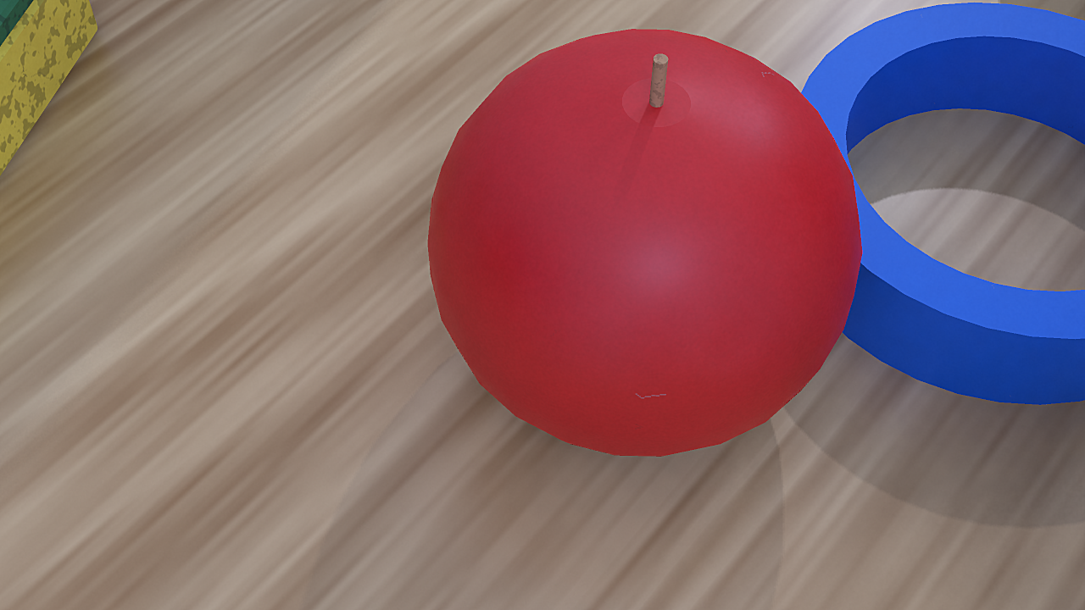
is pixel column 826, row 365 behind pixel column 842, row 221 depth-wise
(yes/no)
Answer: yes
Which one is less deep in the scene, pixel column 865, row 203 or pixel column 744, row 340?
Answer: pixel column 744, row 340
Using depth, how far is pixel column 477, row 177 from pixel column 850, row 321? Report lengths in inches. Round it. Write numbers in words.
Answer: four inches
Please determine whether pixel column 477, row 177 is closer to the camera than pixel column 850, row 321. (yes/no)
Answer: yes
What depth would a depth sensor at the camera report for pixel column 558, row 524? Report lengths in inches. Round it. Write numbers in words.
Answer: eleven inches
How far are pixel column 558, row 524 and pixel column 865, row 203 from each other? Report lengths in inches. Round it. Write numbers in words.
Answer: four inches
